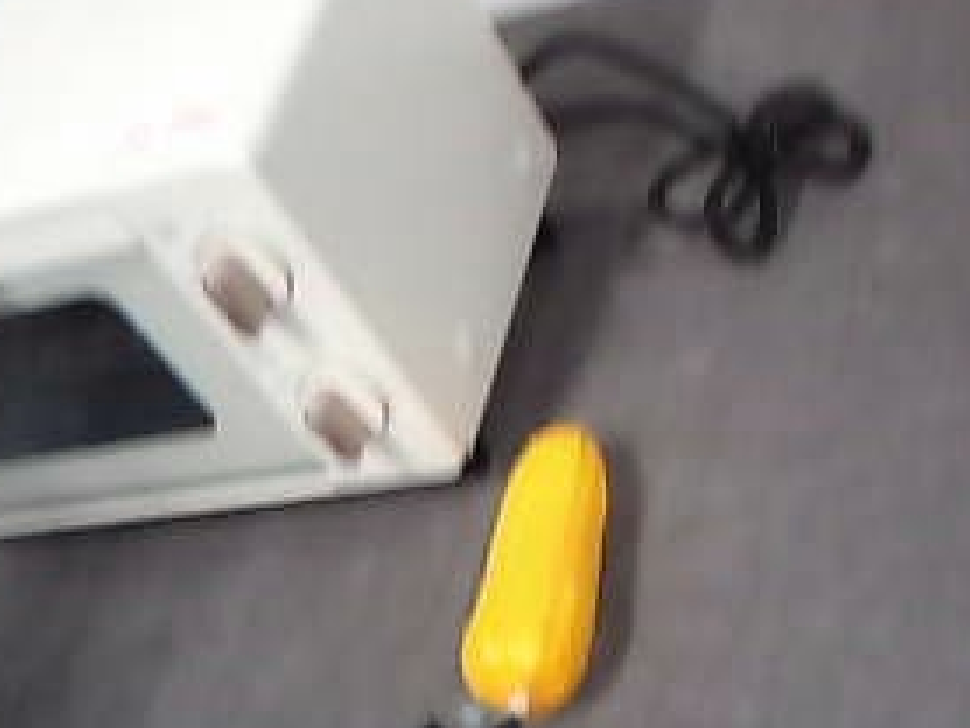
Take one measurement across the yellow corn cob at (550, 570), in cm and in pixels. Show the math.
True size ≈ 4.4 cm
Endpoints: (487, 553), (598, 584)
Size in the image = √((598 - 487)² + (584 - 553)²) = 115 px
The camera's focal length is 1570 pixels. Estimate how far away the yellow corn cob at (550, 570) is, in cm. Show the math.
Depth = focal length · true size / size in the image = 1570 · 4.4 / 115 = 60.1 cm
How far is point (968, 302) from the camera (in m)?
0.614
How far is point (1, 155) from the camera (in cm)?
60.3
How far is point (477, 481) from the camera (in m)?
0.675
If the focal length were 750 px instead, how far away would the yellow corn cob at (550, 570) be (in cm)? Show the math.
Depth = focal length · true size / size in the image = 750 · 4.4 / 115 = 28.7 cm
